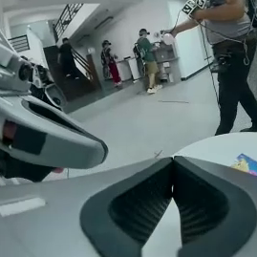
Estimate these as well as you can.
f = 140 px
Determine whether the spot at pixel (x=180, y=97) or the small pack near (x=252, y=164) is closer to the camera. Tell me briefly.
Should be the small pack near (x=252, y=164).
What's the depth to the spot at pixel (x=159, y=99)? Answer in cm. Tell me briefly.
About 299cm.
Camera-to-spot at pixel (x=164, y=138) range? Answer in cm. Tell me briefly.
Somewhere near 170cm.
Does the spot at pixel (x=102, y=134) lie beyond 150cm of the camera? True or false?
True
